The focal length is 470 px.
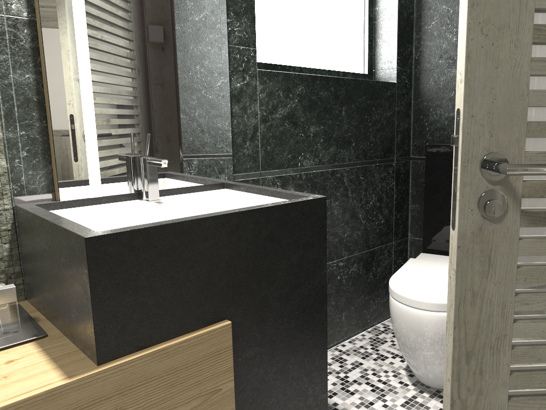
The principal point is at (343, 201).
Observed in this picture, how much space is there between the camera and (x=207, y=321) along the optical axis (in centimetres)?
135

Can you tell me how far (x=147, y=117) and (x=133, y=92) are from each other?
10 cm

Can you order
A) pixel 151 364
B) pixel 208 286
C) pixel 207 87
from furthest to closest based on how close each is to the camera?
pixel 207 87 → pixel 208 286 → pixel 151 364

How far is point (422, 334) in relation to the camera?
2.08m

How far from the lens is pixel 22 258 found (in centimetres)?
151

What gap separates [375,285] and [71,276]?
2.03m

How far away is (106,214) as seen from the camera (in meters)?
1.54

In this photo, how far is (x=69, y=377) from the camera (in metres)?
1.09

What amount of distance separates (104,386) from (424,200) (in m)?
2.08

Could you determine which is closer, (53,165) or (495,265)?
(495,265)

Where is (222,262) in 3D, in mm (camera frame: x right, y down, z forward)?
(-354, 179, 1363)

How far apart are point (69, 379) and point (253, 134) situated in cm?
130

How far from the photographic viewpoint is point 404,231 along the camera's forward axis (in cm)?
314

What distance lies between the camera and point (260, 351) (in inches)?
59.5

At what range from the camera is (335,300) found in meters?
2.70

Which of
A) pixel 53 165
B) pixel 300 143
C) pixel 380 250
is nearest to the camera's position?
pixel 53 165

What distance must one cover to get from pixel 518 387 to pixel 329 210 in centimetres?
160

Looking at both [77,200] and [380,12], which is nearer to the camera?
[77,200]

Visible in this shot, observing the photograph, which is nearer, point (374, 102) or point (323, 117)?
point (323, 117)

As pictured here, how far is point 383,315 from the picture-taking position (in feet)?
10.1

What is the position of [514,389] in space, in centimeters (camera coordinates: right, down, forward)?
(41, 46, 113)

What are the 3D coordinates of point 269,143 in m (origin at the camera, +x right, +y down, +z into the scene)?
(-0.35, -0.27, 2.21)

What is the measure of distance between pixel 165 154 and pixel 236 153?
0.36 meters
